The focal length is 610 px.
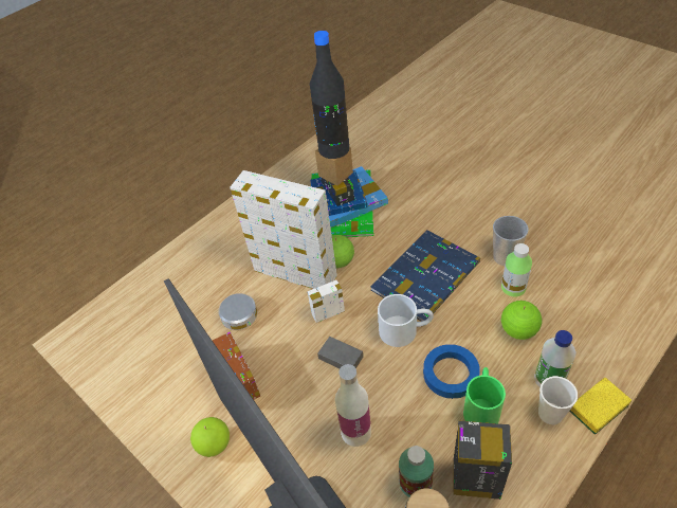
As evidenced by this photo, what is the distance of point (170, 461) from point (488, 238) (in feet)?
2.90

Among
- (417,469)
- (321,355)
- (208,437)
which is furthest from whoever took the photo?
(321,355)

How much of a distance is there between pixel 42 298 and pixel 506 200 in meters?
2.08

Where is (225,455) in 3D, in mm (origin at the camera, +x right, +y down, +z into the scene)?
(-220, 394, 1198)

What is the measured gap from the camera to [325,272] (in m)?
1.39

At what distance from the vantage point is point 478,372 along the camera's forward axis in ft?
4.08

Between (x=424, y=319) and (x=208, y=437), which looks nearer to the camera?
(x=208, y=437)

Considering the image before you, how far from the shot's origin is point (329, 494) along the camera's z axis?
3.677ft

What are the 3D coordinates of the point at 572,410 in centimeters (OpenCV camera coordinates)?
(45.3, 30.2, 118.4)

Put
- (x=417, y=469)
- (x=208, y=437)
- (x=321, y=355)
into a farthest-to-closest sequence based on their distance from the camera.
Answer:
(x=321, y=355) → (x=208, y=437) → (x=417, y=469)

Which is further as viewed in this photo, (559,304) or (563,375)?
(559,304)

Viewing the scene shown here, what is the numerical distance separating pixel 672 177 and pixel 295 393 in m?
1.12

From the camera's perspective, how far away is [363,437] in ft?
3.83

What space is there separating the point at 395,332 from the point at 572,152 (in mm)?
800

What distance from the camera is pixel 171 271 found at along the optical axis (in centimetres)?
152.7

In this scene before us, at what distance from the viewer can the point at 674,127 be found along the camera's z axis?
1724mm

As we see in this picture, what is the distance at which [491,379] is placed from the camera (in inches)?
45.70

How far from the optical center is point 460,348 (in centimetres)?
128.4

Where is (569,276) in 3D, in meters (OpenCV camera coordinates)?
(0.534, 0.052, 1.413)

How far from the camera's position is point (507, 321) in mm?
1280

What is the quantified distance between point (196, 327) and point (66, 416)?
1781 mm

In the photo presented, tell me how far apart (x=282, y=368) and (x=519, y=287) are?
0.55m

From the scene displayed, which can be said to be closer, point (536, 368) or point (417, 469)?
point (417, 469)
